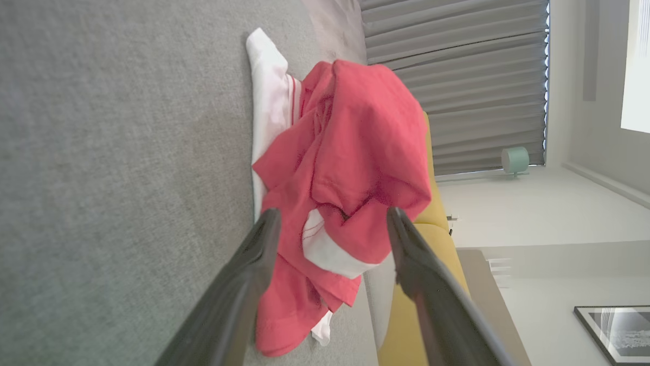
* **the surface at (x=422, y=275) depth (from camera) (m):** 0.074
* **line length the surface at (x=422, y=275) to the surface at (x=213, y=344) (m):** 0.056
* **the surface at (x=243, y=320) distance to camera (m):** 0.066
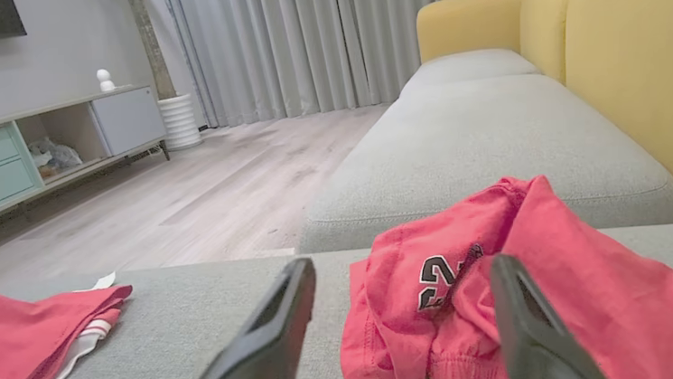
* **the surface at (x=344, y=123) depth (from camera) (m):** 3.170
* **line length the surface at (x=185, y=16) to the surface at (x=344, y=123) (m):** 1.721
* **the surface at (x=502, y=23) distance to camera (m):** 2.546
